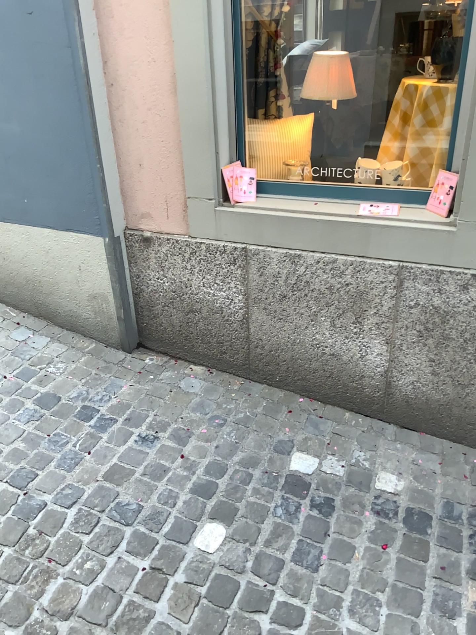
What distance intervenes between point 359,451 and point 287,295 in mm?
695

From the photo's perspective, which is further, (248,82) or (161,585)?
(248,82)

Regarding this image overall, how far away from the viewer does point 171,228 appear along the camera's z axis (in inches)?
91.7

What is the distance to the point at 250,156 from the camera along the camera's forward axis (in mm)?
2268

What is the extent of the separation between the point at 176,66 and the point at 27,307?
1531 mm

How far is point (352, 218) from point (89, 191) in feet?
3.75

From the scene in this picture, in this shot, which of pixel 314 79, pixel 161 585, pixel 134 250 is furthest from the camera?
pixel 134 250

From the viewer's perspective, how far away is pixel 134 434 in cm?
215

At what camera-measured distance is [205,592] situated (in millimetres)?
1576

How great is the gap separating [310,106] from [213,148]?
58cm

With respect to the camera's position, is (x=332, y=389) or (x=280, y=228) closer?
(x=280, y=228)

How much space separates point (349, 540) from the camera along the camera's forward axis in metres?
1.75

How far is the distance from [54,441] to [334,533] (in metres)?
1.12

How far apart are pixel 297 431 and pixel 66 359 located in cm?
116

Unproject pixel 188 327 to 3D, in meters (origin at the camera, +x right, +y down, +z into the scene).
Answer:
(-0.23, 0.08, 2.51)

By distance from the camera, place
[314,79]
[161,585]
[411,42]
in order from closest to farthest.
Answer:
[161,585], [314,79], [411,42]

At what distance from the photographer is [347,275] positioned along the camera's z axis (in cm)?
206

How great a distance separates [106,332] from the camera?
265 cm

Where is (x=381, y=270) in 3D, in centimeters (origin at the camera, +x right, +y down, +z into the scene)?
(55, -15, 200)

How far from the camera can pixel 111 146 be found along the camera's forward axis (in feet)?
7.31

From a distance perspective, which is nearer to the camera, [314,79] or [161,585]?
[161,585]

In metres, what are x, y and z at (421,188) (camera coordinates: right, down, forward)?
(0.71, -0.47, 2.02)

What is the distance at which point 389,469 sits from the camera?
203 cm
